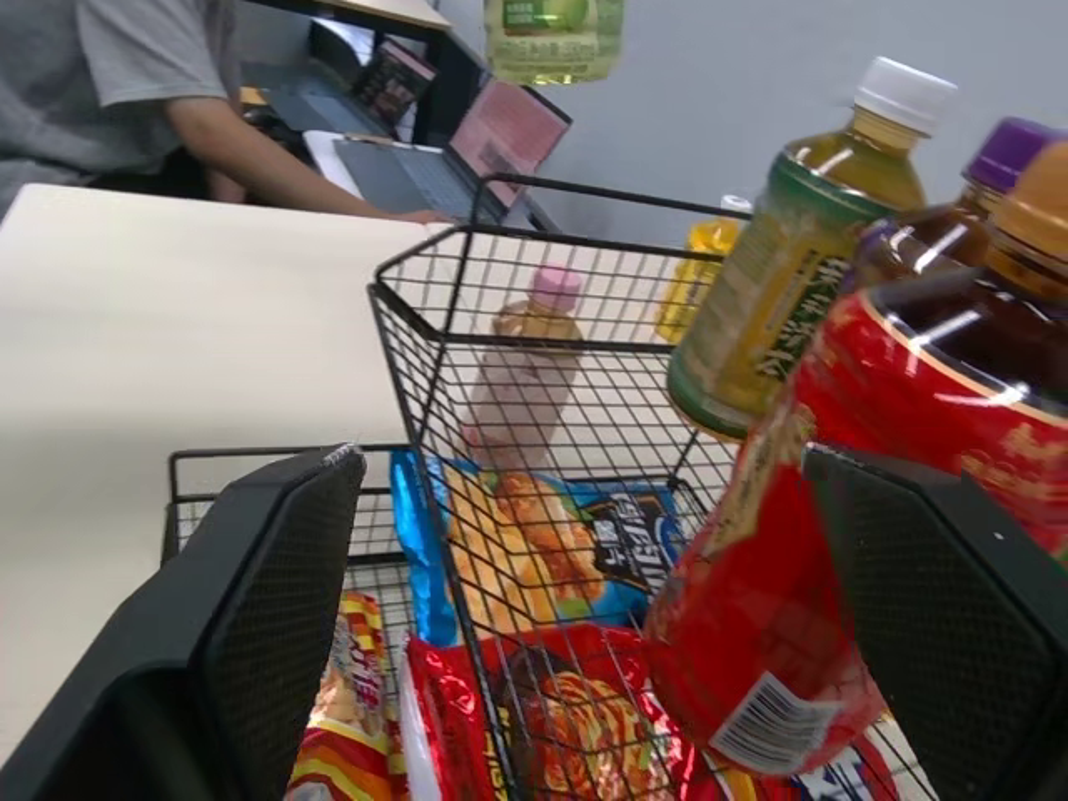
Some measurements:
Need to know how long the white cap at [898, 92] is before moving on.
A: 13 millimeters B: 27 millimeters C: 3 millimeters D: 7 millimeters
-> B: 27 millimeters
